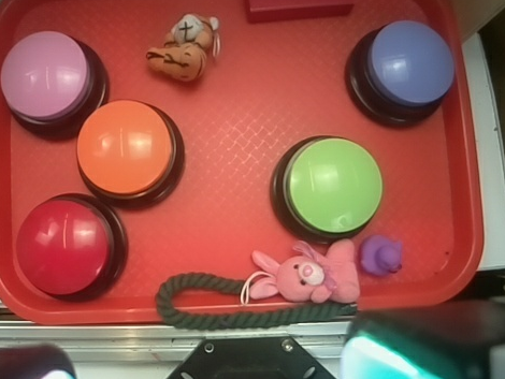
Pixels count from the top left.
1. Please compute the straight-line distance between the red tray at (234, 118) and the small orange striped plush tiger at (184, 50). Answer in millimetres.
Approximately 65 mm
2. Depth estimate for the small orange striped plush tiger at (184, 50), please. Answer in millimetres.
Approximately 266 mm
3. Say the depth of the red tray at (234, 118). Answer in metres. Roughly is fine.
Approximately 0.29 m
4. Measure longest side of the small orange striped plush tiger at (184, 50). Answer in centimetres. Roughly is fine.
Approximately 6 cm
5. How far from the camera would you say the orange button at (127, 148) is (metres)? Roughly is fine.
Approximately 0.26 m
